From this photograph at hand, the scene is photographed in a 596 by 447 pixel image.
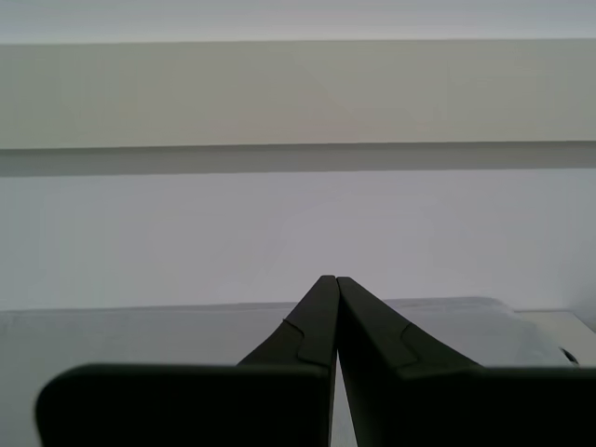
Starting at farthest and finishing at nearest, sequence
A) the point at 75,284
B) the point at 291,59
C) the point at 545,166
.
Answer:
the point at 75,284 > the point at 545,166 > the point at 291,59

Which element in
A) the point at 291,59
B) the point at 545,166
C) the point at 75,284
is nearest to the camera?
the point at 291,59

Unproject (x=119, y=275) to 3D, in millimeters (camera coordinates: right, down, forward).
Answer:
(-288, 77, 559)

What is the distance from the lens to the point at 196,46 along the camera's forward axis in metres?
0.389

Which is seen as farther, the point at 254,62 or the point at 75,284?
the point at 75,284

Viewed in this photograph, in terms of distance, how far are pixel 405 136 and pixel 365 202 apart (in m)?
0.117

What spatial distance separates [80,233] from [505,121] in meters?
0.600

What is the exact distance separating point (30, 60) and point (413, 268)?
55.8 cm

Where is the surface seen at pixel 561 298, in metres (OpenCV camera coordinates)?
(0.418, 0.118, 0.580)

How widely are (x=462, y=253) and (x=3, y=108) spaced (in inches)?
24.95

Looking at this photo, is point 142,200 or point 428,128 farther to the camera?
point 142,200

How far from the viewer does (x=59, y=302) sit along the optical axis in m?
0.579

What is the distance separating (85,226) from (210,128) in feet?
0.869

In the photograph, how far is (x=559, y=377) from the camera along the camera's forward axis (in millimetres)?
34

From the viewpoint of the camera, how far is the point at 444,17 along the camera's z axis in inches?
16.00

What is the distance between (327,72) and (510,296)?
0.457 m

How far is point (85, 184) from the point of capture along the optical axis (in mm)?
503

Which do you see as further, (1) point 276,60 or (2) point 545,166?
(2) point 545,166

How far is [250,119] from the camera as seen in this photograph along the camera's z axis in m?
0.423

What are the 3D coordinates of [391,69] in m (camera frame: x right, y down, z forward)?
(0.098, -0.175, 0.401)

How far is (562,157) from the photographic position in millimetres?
492

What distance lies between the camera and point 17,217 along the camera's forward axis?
1.714ft

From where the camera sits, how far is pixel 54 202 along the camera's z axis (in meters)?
0.514
